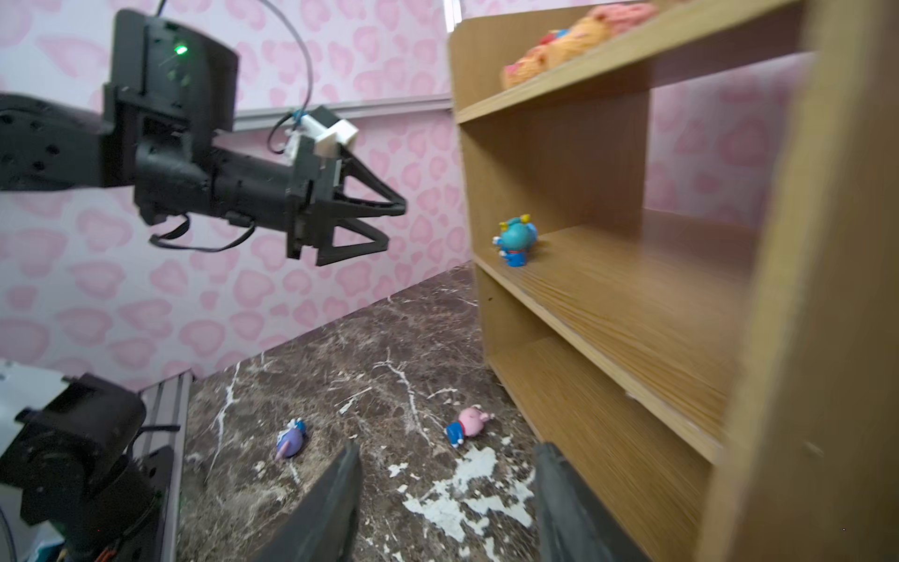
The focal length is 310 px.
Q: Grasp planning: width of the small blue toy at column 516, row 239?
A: ~1.4 inches
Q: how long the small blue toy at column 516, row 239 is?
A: ~2.2 inches
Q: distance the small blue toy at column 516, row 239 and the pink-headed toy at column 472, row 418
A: ~7.7 inches
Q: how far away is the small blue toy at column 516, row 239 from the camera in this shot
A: ~13.5 inches
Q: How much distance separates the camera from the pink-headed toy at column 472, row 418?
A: ~14.1 inches
